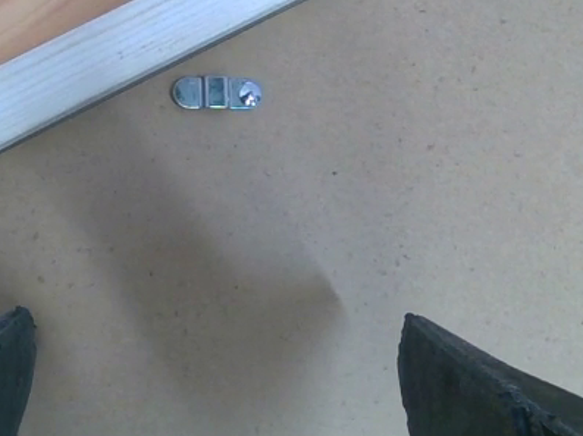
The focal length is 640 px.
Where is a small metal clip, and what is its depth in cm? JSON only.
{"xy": [201, 91], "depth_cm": 16.2}
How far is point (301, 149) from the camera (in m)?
0.176
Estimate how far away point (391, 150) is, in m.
0.182
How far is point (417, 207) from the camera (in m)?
0.185
